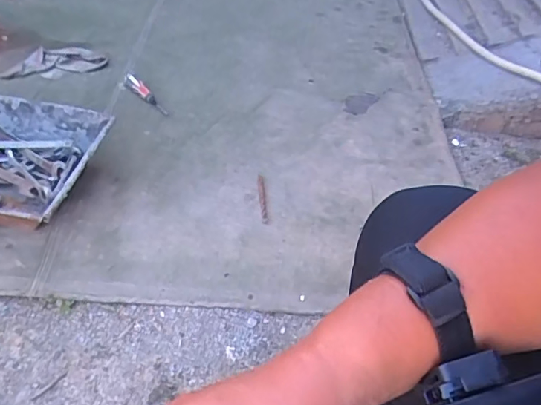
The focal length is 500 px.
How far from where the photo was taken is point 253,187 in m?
1.029

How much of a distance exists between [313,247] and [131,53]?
29.47 inches

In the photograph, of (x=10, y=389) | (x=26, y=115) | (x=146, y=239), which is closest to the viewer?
(x=10, y=389)

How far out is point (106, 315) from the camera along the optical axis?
83.0 cm

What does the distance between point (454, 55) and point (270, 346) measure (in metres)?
0.984

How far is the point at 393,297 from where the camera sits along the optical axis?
26.0 cm

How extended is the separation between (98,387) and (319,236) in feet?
1.484

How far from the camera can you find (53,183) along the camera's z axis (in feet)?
3.037

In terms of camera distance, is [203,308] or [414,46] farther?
[414,46]

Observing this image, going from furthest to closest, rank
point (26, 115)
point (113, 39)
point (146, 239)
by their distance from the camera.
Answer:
point (113, 39), point (26, 115), point (146, 239)

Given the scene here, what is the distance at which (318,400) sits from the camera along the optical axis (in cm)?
23.2

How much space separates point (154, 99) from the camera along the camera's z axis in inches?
47.07

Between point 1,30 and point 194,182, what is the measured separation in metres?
0.745

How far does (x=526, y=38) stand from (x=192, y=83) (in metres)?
0.898

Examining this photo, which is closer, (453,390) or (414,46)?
(453,390)

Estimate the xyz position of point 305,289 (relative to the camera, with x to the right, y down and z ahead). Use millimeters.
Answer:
(61, 154, 884)

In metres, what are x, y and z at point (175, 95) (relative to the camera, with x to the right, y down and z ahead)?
(-0.231, -0.260, 1.215)

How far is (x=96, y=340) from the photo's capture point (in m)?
0.801

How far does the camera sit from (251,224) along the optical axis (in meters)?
0.966

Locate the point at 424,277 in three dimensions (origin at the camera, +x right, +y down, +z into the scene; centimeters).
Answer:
(8.0, 3.9, 26.1)

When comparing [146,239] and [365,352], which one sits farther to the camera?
[146,239]

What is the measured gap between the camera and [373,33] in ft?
4.882

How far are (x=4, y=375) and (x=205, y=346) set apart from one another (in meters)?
0.301
